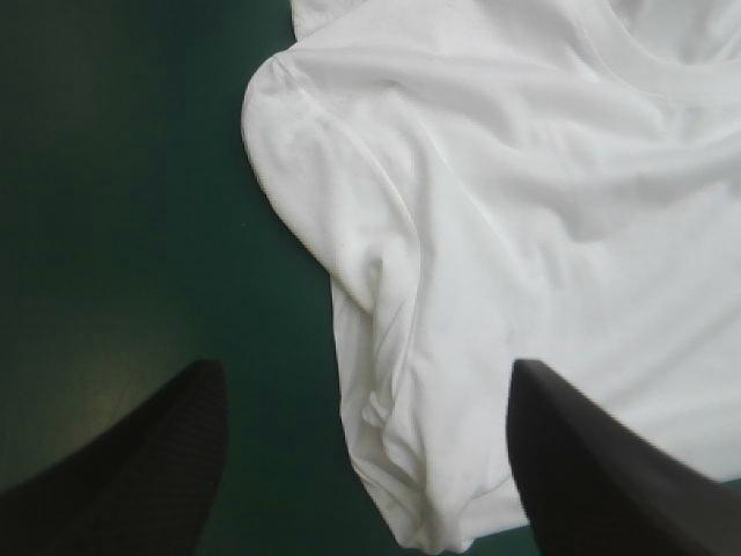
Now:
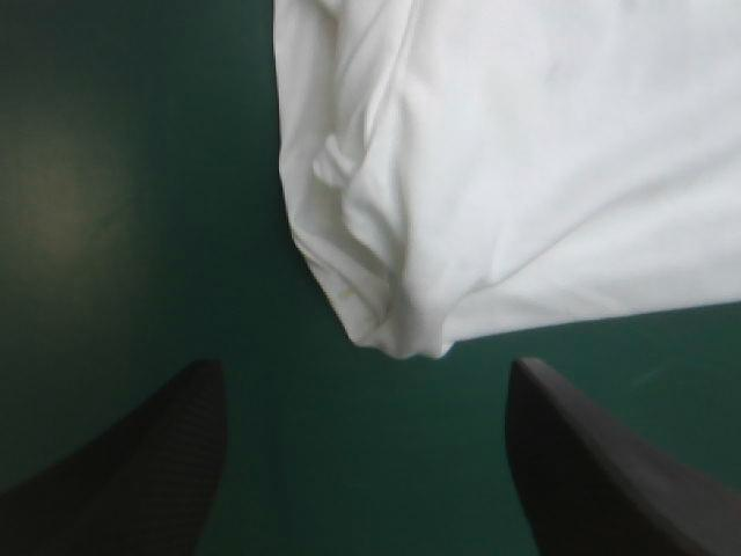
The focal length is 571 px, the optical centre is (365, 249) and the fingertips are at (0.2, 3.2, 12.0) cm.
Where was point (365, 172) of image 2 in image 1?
[394, 417]
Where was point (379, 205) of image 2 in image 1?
[405, 440]
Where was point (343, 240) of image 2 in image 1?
[386, 464]
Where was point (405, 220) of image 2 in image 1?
[423, 449]
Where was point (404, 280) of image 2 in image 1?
[427, 492]
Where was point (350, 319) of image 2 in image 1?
[396, 526]
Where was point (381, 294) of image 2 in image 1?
[416, 505]
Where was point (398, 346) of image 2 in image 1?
[431, 544]
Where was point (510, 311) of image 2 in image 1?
[508, 511]
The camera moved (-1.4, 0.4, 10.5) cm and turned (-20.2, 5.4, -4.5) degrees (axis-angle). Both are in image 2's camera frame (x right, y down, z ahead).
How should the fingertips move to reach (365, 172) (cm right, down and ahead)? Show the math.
Same point in image 1: (394, 417)
Lens distortion: small
With the camera's turn undone = (394, 417) rotated by (20.2, -5.4, 4.5) degrees = (335, 211)
Parallax in y = 211 - 172 = 39 px
Pixels from centre = 211 - 249 = -38 px
Depth = (focal length * move down - pixels from centre * move ahead) / parallax = (571 * 0.4 - (-38) * 10.5) / 39 = (228.4 - (-399)) / 39 = 627.4 / 39 = 16.1 cm
Right of the camera = (x - centre x) * depth / focal length = (365 - 365) * 16.1 / 571 = 0.0 cm
Down from the camera = (y - centre y) * depth / focal length = (172 - 249) * 16.1 / 571 = -2.2 cm
From the fingertips = (right, down, depth) - fingertips = (0.0, -2.2, 16.1) - (0.2, 3.2, 12.0) = (-0.2, -5.4, 4.1) cm
Between the fingers? no
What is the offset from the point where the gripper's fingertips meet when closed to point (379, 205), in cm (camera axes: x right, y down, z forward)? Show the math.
Same point in image 1: (405, 440)
Lens distortion: small
With the camera's turn undone = (405, 440) rotated by (20.2, -5.4, 4.5) degrees = (343, 232)
Parallax in x = 343 - 379 = -36 px
Pixels from centre = 343 - 365 = -22 px
Depth = (focal length * move right - pixels from centre * move ahead) / parallax = (571 * (-1.4) - (-22) * 10.5) / (-36) = (-799.4 - (-231)) / (-36) = -568.4 / (-36) = 15.8 cm
Right of the camera = (x - centre x) * depth / focal length = (379 - 365) * 15.8 / 571 = 0.4 cm
Down from the camera = (y - centre y) * depth / focal length = (205 - 249) * 15.8 / 571 = -1.2 cm
From the fingertips = (right, down, depth) - fingertips = (0.4, -1.2, 15.8) - (0.2, 3.2, 12.0) = (0.2, -4.4, 3.8) cm
Between the fingers? no
